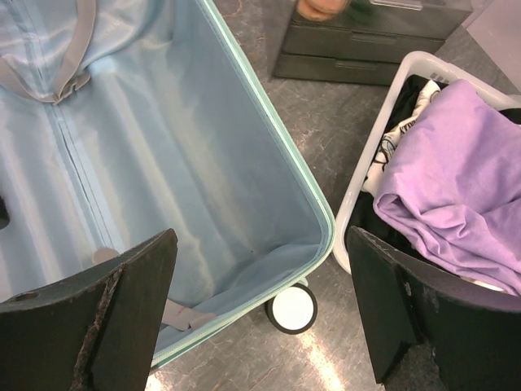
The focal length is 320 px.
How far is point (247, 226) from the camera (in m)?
0.402
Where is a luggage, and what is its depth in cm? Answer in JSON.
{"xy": [172, 138], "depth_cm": 42.2}
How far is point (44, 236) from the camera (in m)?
0.342
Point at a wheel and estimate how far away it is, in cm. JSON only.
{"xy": [291, 311], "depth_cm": 34.5}
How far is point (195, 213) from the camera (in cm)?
39.4
